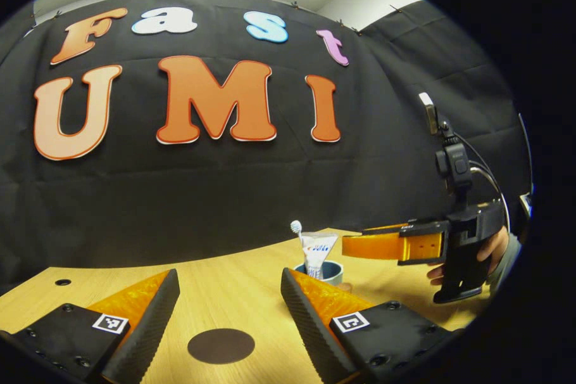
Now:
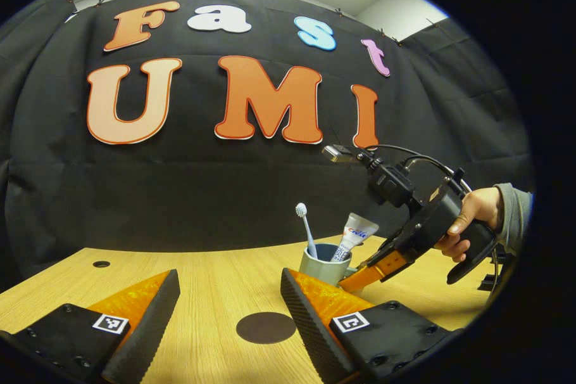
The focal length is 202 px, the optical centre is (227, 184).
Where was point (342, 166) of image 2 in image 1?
[300, 162]
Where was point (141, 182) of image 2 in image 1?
[88, 196]
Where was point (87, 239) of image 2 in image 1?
[49, 259]
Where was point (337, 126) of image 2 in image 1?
[292, 119]
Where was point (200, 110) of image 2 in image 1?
[142, 116]
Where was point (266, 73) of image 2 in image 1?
[209, 71]
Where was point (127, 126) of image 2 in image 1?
[71, 140]
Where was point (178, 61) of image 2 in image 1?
[118, 68]
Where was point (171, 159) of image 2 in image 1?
[115, 170]
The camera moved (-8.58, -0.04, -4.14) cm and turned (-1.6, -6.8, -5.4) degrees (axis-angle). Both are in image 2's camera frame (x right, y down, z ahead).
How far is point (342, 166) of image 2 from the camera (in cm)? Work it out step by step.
Same point in image 1: (300, 162)
Lens distortion: too large to triangulate
Depth ≈ 71.2 cm
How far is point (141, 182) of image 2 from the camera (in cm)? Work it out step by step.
Same point in image 1: (88, 196)
Lens distortion: too large to triangulate
Depth ≈ 59.1 cm
